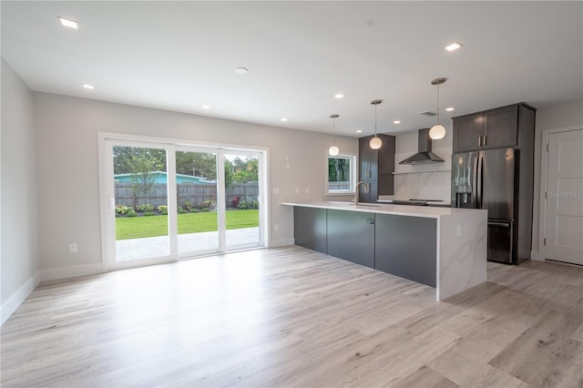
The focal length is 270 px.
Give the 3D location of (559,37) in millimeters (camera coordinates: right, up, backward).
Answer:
(2260, 1316, -2297)

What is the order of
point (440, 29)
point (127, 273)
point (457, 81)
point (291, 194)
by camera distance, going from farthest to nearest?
point (291, 194)
point (127, 273)
point (457, 81)
point (440, 29)

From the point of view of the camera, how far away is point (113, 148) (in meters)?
4.11

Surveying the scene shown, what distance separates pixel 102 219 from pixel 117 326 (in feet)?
6.87

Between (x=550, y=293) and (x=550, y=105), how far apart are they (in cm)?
301

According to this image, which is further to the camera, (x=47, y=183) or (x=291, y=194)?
(x=291, y=194)

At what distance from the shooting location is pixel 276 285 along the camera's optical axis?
134 inches

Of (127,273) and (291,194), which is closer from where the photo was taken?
(127,273)

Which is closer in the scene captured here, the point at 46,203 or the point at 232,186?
the point at 46,203

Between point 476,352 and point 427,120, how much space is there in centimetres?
435

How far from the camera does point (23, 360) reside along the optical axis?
1.98 m

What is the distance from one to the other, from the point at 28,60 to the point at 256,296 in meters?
3.33

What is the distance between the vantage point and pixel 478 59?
2.68 metres

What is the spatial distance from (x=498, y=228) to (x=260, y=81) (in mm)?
4314

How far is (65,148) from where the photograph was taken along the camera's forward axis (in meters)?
3.70

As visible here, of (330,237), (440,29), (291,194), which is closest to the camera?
(440,29)

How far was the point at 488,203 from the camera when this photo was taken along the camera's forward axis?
4496 millimetres

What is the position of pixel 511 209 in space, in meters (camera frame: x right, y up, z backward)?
(3.42, -0.23, -4.23)

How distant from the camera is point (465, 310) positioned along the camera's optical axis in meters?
2.73

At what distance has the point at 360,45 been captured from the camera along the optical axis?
242 centimetres

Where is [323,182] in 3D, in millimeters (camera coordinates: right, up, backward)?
(762, 268, -6422)

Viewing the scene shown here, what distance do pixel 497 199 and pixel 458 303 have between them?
7.86ft

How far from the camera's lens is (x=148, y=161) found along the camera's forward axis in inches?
172
